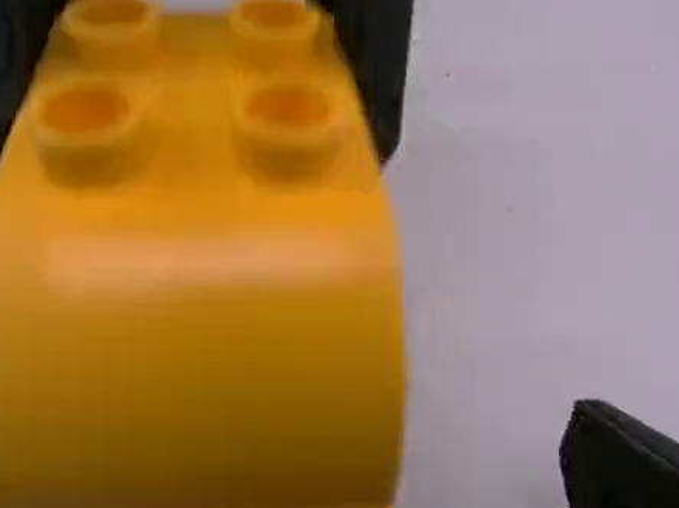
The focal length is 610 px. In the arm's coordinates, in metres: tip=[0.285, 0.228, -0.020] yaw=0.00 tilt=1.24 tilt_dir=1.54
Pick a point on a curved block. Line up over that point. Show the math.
Curved block: pixel (180, 364)
Where the gripper would land: (288, 437)
Gap right in the picture: about -0.013 m
Gap up in the picture: about -0.020 m, after correcting for the viewing angle (in raw pixels, the point is above the landing spot)
Picture right, in the arm's axes = (cos(yaw), sin(yaw)) = (cos(0.00), sin(0.00)) = (1.000, 0.000)
Picture up, in the arm's axes = (-sin(yaw), cos(yaw)) = (0.000, 1.000)
Move = gap right * picture right + gap up * picture up = -0.013 * (1.000, 0.000) + (-0.020) * (0.000, 1.000) = (-0.013, -0.020) m
Target = tip + move = (0.285, 0.228) + (-0.013, -0.020) = (0.272, 0.208) m
Distance to move = sqrt((-0.013)^2 + (-0.020)^2) = 0.024 m
Lined up before the move (within 0.02 m)? 0.024 >= 0.02, so no
